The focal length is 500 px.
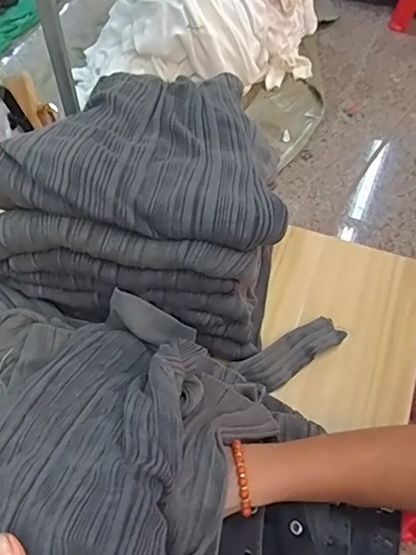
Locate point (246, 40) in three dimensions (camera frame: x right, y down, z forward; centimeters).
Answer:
(12.5, -77.1, 167.3)

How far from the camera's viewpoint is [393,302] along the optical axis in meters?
0.621

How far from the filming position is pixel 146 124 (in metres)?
0.520

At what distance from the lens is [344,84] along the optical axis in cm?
198.6

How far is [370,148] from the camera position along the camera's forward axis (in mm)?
1786

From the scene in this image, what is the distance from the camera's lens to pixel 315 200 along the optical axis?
1682 mm

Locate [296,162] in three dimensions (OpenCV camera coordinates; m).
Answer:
(0.304, -0.394, 1.756)

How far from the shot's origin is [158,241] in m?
0.461

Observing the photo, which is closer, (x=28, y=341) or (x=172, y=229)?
(x=172, y=229)

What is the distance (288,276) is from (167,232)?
225 millimetres

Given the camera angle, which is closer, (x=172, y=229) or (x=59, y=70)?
(x=172, y=229)

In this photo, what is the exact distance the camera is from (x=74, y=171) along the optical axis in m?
0.447

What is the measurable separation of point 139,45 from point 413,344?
142.8cm

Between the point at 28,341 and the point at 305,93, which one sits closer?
the point at 28,341

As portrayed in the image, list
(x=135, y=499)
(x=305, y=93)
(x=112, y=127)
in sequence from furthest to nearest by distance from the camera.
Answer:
(x=305, y=93) → (x=112, y=127) → (x=135, y=499)

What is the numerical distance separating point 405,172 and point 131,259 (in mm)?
1521

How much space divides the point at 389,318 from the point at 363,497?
9.90 inches

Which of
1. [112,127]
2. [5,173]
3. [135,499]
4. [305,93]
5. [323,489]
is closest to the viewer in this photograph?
[135,499]

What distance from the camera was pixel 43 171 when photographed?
17.55 inches

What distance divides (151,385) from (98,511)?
0.113 m

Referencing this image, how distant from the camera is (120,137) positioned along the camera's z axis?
0.497 meters

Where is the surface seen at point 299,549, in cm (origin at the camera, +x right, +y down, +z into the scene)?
(7.8, 23.2, 42.0)

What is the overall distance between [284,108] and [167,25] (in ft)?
1.753
